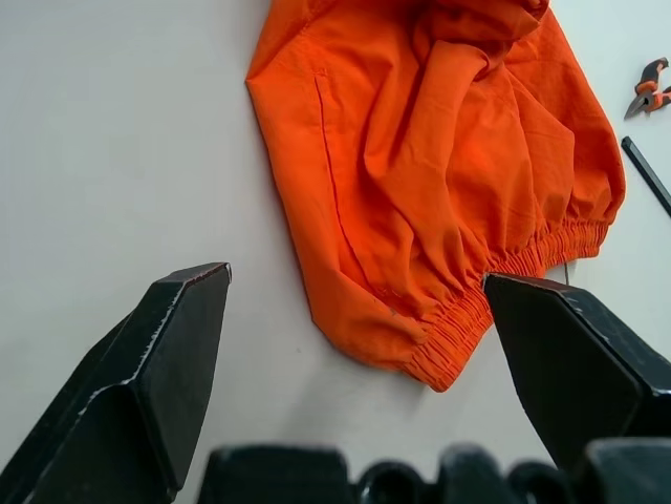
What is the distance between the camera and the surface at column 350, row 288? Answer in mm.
I'd say 179 mm.
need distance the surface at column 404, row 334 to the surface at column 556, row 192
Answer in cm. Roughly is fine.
That's roughly 15 cm.
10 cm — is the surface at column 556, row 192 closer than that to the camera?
No.
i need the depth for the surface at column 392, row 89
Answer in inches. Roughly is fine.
Its depth is about 9 in.
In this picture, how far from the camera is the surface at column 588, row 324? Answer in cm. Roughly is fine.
I'd estimate 7 cm.
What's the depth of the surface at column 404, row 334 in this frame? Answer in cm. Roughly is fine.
Estimated at 19 cm.
